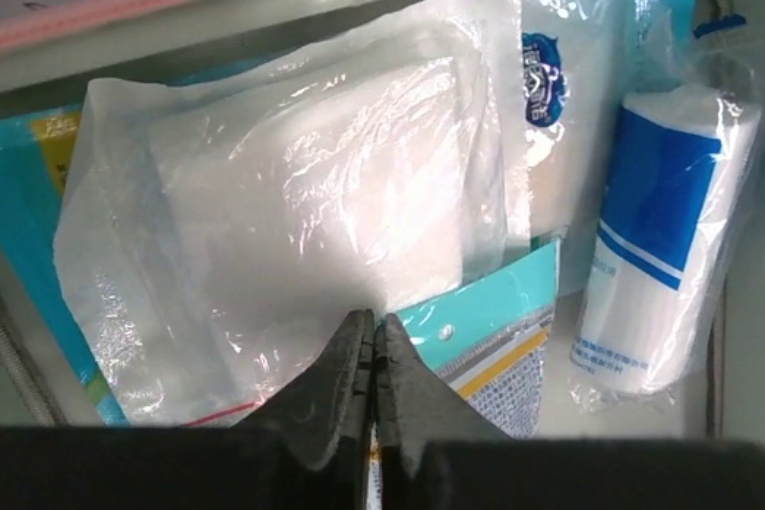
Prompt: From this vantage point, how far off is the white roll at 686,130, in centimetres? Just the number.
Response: 14.5

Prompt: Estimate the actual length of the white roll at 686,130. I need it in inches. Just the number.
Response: 3.3

